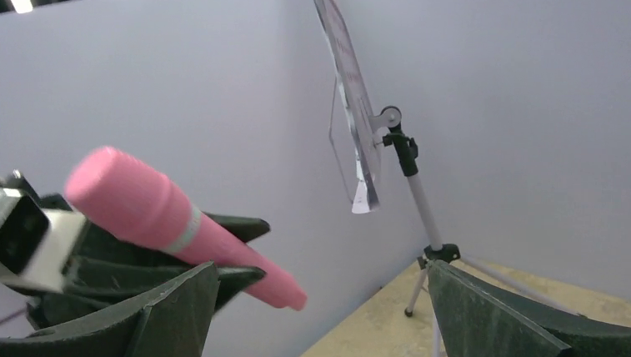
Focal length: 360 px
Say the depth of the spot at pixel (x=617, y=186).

60.1 centimetres

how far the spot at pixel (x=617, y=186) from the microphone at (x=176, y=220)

71.8 centimetres

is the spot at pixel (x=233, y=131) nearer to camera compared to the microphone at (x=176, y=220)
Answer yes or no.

no

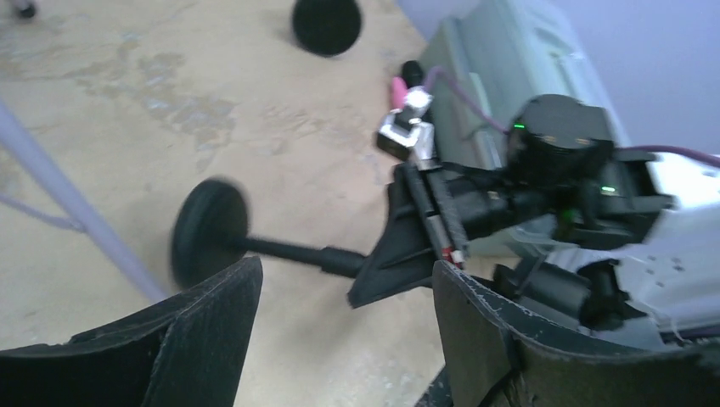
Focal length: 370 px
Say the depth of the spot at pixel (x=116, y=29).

43.7 centimetres

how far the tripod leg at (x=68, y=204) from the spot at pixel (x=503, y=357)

25.3 centimetres

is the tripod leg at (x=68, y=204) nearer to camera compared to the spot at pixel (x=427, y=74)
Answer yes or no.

yes

